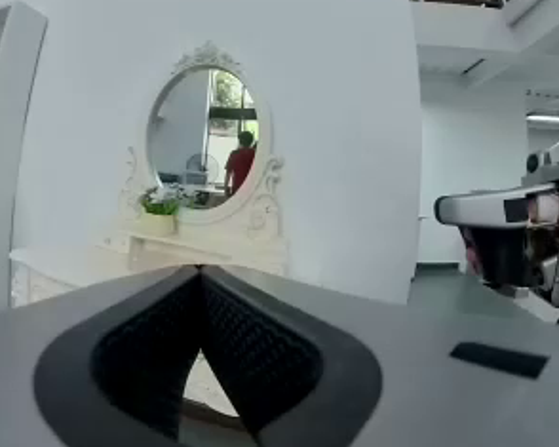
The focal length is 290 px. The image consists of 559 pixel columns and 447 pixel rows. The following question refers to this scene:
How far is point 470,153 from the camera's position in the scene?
3265 mm

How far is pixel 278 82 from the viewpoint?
99.7 centimetres

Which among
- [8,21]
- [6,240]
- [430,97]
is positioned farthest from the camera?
[430,97]

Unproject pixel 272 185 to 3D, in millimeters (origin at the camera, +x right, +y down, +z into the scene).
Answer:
(-22, -134, 1049)

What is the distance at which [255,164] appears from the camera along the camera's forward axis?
3.408ft

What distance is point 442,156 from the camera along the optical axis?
3288 millimetres

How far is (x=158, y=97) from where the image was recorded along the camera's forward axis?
102.0 cm

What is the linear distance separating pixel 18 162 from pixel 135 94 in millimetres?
861

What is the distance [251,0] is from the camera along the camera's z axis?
945 mm

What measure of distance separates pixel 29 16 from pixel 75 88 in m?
0.578

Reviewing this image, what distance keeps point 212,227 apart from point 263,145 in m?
0.364

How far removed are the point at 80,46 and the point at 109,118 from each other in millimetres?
488

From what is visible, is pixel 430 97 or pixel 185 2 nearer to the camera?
pixel 185 2

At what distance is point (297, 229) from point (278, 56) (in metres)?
0.658

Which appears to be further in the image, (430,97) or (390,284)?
(430,97)

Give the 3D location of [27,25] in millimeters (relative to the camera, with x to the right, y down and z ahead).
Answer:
(-1346, -990, 897)

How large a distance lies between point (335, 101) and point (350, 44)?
0.801 feet

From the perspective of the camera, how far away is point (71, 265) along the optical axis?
0.798 m

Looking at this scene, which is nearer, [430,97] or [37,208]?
[37,208]

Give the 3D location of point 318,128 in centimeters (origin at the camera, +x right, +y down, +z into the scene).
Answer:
(15.1, -33.5, 102.1)

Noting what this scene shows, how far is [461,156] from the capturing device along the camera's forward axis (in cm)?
327.6

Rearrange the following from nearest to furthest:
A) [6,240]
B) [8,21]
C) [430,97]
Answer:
[8,21] → [6,240] → [430,97]

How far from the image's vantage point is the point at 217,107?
105.6 centimetres
